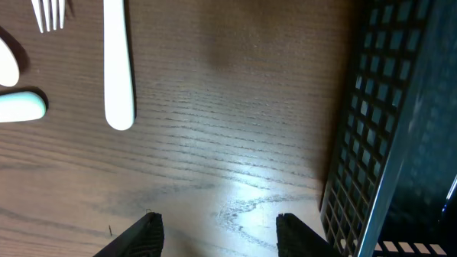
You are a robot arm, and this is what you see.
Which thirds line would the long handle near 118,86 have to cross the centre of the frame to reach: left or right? Right.
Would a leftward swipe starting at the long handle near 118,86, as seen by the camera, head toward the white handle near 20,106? Yes.
